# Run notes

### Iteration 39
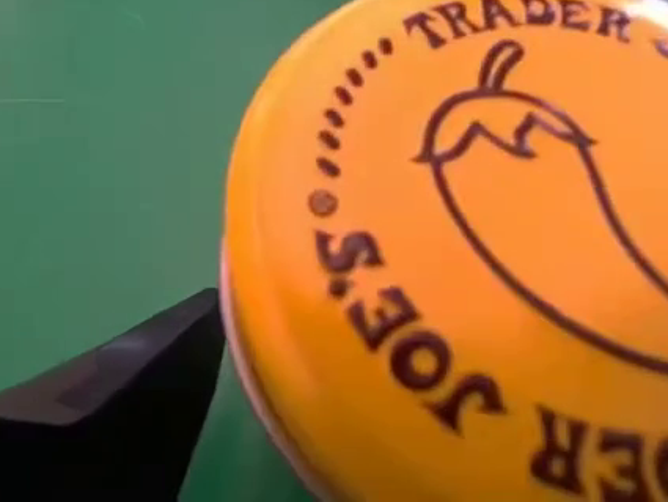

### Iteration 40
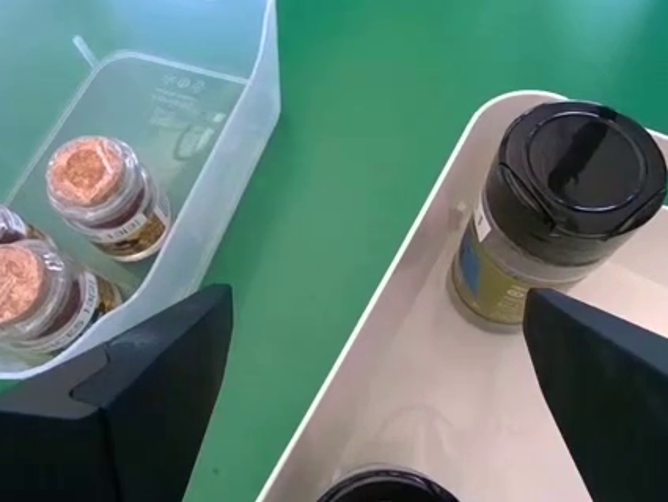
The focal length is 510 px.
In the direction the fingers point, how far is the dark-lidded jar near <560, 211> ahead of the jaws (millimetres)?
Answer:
30
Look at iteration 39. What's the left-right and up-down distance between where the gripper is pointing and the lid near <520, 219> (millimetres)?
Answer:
right: 15, then up: 34
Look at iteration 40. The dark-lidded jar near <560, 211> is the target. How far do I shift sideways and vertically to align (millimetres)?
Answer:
right: 53, then up: 13
